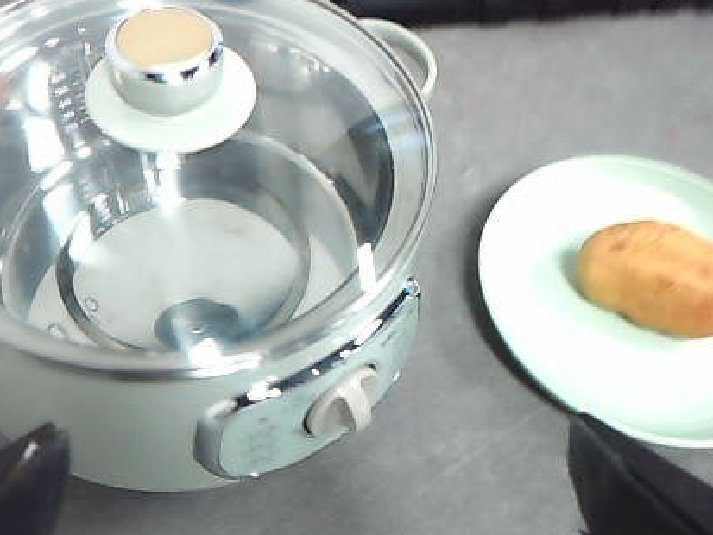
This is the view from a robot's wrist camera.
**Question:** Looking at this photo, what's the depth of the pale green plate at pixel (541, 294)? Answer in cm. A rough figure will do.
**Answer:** 49

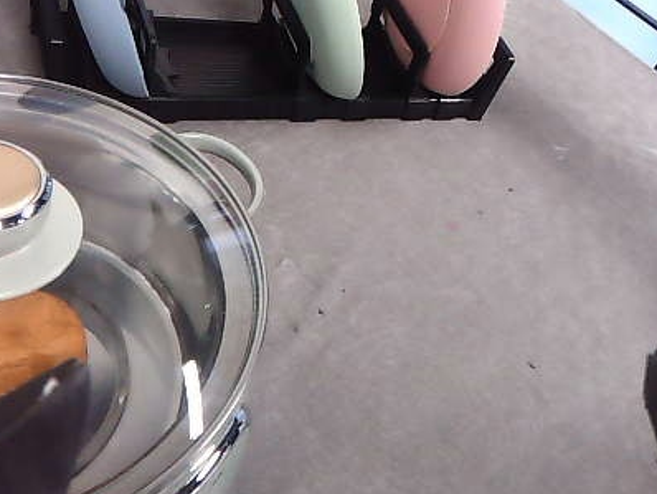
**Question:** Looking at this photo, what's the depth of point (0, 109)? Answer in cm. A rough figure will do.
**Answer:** 40

